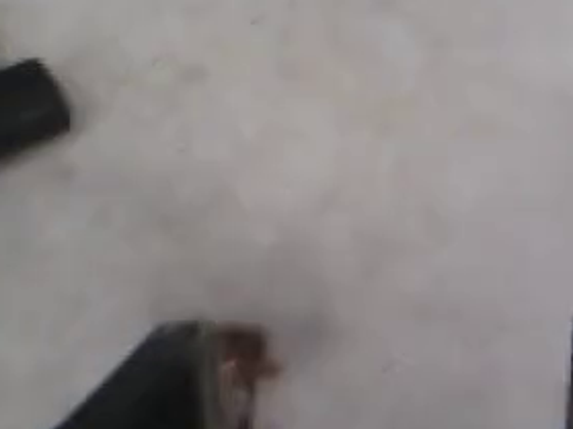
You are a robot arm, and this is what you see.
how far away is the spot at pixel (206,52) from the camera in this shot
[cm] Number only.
20.9

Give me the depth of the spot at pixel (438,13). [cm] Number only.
22.2

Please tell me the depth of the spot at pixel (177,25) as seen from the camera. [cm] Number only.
20.9

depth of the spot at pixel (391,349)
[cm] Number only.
20.5

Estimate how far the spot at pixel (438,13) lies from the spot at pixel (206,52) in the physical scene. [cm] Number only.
5.3

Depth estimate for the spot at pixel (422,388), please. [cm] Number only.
20.4

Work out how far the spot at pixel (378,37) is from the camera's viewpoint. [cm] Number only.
21.8

